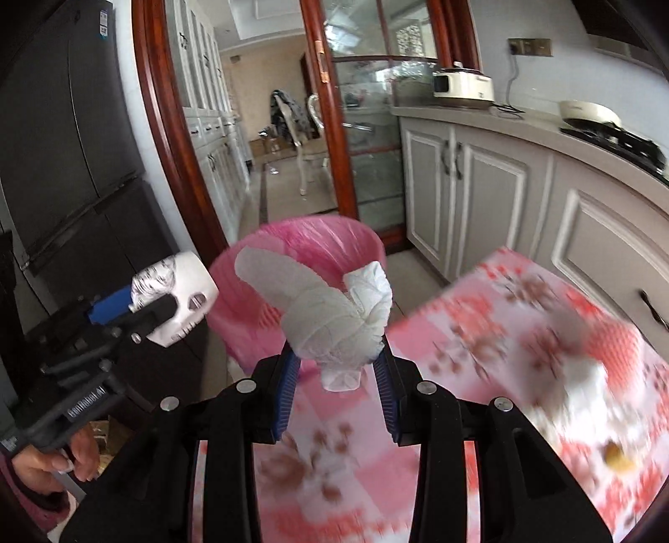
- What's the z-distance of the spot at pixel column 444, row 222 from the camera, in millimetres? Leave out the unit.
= 944
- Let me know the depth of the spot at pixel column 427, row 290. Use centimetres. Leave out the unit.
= 116.4
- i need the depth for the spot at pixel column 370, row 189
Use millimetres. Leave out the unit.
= 1337
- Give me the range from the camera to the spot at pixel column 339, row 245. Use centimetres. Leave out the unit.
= 40.4
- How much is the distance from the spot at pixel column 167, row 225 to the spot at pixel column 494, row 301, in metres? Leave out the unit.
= 1.249
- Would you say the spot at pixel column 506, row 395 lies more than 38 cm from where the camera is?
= no
